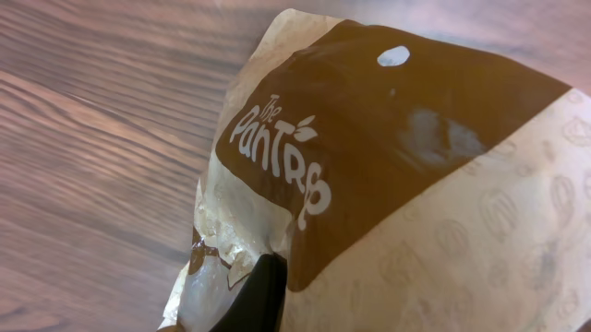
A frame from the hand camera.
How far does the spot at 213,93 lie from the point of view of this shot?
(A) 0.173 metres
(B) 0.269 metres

A

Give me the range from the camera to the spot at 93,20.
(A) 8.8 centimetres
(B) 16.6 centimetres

B

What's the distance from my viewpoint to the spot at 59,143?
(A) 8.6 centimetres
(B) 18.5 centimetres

B

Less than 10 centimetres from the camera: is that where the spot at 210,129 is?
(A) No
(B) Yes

A

